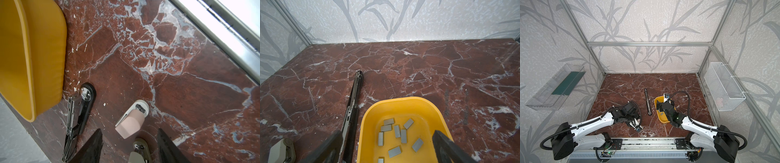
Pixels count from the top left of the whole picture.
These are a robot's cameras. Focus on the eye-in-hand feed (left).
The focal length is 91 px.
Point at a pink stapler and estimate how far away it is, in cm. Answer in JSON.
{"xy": [131, 122], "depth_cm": 12.1}
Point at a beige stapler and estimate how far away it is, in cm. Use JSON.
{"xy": [140, 150], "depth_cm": 16.4}
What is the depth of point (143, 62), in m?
0.131
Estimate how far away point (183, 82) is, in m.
0.119
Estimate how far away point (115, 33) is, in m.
0.136
